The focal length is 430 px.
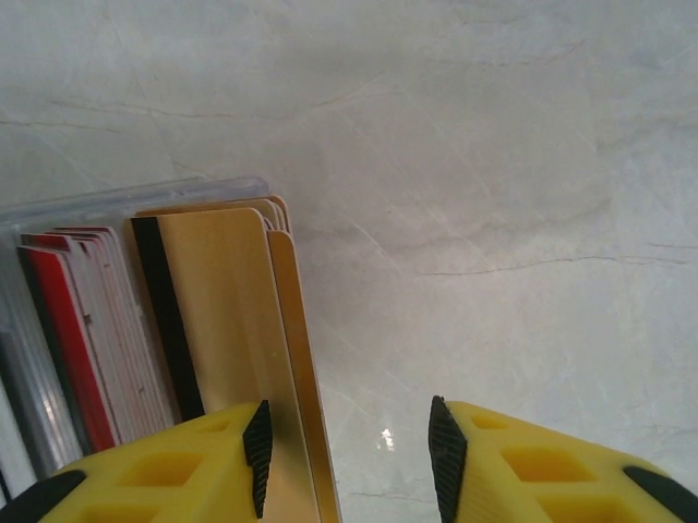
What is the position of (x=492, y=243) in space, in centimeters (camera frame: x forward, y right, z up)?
(16.4, 5.7, 0.8)

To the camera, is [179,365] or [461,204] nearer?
[179,365]

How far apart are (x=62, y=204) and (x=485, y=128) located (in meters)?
0.147

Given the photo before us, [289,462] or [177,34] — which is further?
[177,34]

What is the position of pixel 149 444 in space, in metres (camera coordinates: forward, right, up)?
(0.071, -0.032, -0.030)

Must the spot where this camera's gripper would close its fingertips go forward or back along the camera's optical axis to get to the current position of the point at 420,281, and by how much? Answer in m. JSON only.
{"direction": "forward", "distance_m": 0.070}

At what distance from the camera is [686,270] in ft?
0.587

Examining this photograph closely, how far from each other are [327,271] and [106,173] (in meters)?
0.081

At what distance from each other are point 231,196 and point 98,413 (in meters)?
0.079

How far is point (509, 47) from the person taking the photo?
15.0 cm

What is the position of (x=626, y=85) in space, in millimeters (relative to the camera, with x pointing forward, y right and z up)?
(158, 106, 66)

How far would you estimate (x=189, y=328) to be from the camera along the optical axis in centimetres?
10.1

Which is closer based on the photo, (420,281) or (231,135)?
(231,135)

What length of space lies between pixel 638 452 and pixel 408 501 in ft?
0.360

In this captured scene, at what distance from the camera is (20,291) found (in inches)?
3.76

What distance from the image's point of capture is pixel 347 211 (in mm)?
153

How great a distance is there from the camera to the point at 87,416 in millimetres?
95

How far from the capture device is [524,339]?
0.174 m

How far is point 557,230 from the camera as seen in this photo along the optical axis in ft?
0.546

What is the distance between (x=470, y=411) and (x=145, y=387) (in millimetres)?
70

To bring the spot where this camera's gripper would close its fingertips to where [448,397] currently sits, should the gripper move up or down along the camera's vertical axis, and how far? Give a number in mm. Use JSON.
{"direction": "down", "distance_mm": 20}

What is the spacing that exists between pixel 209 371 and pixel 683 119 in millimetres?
193

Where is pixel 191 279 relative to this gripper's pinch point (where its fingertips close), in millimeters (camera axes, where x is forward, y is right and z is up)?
(3, -35, 31)

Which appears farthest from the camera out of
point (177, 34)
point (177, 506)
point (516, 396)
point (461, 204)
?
point (516, 396)

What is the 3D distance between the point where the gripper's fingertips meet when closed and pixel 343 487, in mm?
102

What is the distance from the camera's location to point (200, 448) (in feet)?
0.230

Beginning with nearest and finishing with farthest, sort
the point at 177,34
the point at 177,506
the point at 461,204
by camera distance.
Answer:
the point at 177,506, the point at 177,34, the point at 461,204
